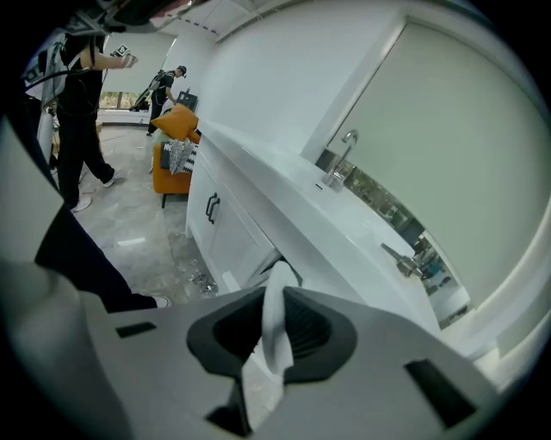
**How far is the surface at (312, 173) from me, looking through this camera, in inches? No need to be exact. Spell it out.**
Twenty-four inches

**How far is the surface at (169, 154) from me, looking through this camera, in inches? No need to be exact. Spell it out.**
Twenty-seven inches

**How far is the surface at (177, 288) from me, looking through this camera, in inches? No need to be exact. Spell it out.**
Twenty-three inches

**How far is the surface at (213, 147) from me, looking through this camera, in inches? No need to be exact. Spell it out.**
Seventeen inches

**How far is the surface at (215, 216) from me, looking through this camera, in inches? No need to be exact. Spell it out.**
Nineteen inches

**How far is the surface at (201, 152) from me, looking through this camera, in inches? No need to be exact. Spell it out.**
Twenty inches

